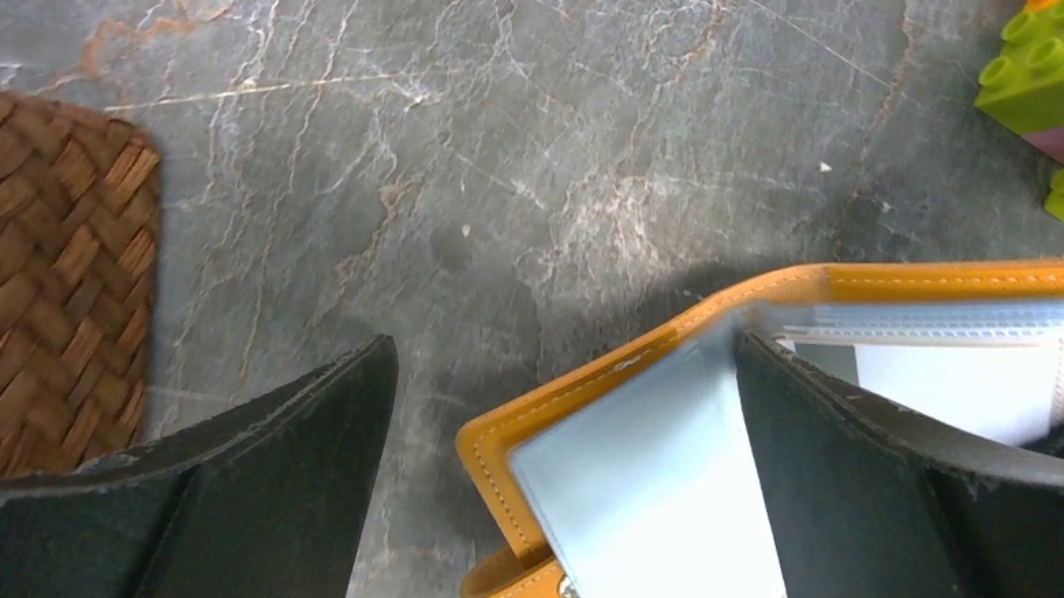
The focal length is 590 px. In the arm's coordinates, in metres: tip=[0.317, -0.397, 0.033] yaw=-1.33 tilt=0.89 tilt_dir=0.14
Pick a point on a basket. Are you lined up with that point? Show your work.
Basket: pixel (71, 160)
Where the gripper would land if lowered vertically: (558, 336)
Gap right in the image ≈ -0.107 m
Gap up in the image ≈ 0.044 m
Image right, in the arm's axes = (cos(yaw), sin(yaw)) = (cos(-1.33), sin(-1.33)) = (0.238, -0.971)
Image up, in the arm's axes = (-sin(yaw), cos(yaw)) = (0.971, 0.238)
Move = gap right * image right + gap up * image up = -0.107 * (0.238, -0.971) + 0.044 * (0.971, 0.238) = (0.017, 0.114) m
Target = tip + move = (0.317, -0.397) + (0.017, 0.114) = (0.334, -0.283) m
Length of the move = sqrt(0.017^2 + 0.114^2) = 0.115 m
Lined up (within 0.02 m)? 0.115 >= 0.02, so no
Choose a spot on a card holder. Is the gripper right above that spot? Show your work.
Card holder: pixel (522, 571)
Where the gripper would land if lowered vertically: (558, 336)
Gap right in the image ≈ -0.012 m
Gap up in the image ≈ -0.053 m
Image right, in the arm's axes = (cos(yaw), sin(yaw)) = (cos(-1.33), sin(-1.33)) = (0.238, -0.971)
Image up, in the arm's axes = (-sin(yaw), cos(yaw)) = (0.971, 0.238)
Move = gap right * image right + gap up * image up = -0.012 * (0.238, -0.971) + (-0.053) * (0.971, 0.238) = (-0.054, -0.001) m
Target = tip + move = (0.317, -0.397) + (-0.054, -0.001) = (0.263, -0.398) m
Length of the move = sqrt((-0.054)^2 + (-0.001)^2) = 0.054 m
Lined up (within 0.02 m)? 0.054 >= 0.02, so no
